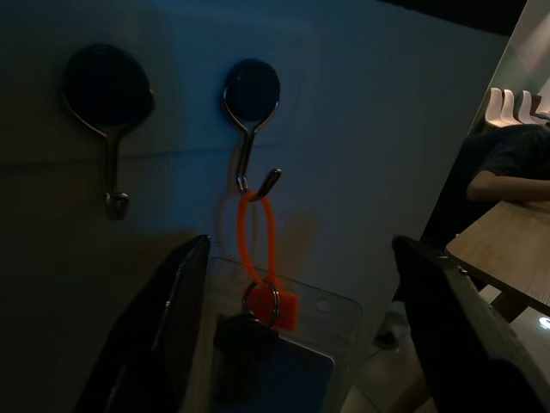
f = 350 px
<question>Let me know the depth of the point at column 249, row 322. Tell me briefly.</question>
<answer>It's roughly 4.8 inches from the lens.</answer>
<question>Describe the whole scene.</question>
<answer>In dim light, two metal hooks are mounted on a pale upright surface, the left one empty and the right one holding an orange loop with a ring and a clear plastic holder. Dark gripper fingers reach in from the bottom. On the right, a person's arm rests by a wooden table, with white chairs further back.</answer>
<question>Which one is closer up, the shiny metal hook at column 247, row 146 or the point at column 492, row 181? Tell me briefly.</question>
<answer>The shiny metal hook at column 247, row 146 is closest.</answer>
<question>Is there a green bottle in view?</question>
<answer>No</answer>
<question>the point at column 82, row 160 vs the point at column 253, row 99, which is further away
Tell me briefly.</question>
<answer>It's the point at column 253, row 99.</answer>
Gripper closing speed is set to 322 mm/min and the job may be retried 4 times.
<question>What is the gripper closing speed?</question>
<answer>322 mm/min</answer>
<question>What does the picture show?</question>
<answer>Two hooks with round dark bases are on a pale surface, and an orange loop with a clear plastic holder hangs from one of them.</answer>
